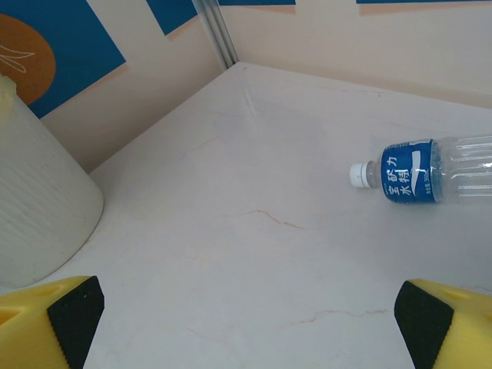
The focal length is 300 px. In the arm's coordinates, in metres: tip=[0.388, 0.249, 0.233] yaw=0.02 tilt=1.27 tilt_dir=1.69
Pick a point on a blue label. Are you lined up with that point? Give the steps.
Blue label: at (419, 173)
Where the gripper would land if lowered vertically: below the image
Error right in the image ≈ 0.124 m
Error up in the image ≈ 0.175 m
Image right, in the arm's axes = (cos(yaw), sin(yaw)) = (cos(0.02), sin(0.02)) = (1.000, 0.020)
Image up, in the arm's axes = (-sin(yaw), cos(yaw)) = (-0.020, 1.000)
Move = error right · image right + error up · image up = 0.124 · (1.000, 0.020) + 0.175 · (-0.020, 1.000) = (0.120, 0.177) m
New position = tip + move = (0.388, 0.249) + (0.120, 0.177) = (0.508, 0.426) m
Distance to move = √(0.120² + 0.177²) = 0.214 m
Lined up (within 0.02 m)? 0.214 ≥ 0.02, so no
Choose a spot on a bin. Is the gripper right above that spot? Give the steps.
Bin: at (38, 207)
Where the gripper would land if lowered vertically: below the image
Error right in the image ≈ -0.359 m
Error up in the image ≈ 0.235 m
Image right, in the arm's axes = (cos(yaw), sin(yaw)) = (cos(0.02), sin(0.02)) = (1.000, 0.020)
Image up, in the arm's axes = (-sin(yaw), cos(yaw)) = (-0.020, 1.000)
Move = error right · image right + error up · image up = -0.359 · (1.000, 0.020) + 0.235 · (-0.020, 1.000) = (-0.364, 0.228) m
New position = tip + move = (0.388, 0.249) + (-0.364, 0.228) = (0.024, 0.477) m
Distance to move = √((-0.364)² + 0.228²) = 0.430 m
Lined up (within 0.02 m)? 0.430 ≥ 0.02, so no
